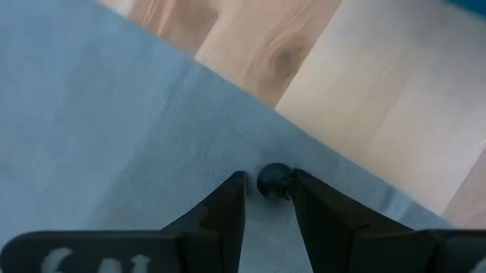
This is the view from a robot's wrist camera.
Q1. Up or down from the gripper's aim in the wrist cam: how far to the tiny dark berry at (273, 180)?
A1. Viewed through the wrist-mounted camera, the tiny dark berry at (273, 180) is displaced vertically from the gripper's boresight by 0.006 meters up.

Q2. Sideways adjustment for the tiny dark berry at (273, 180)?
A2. The left/right gap between the gripper fingers and the tiny dark berry at (273, 180) measures 0.001 meters right.

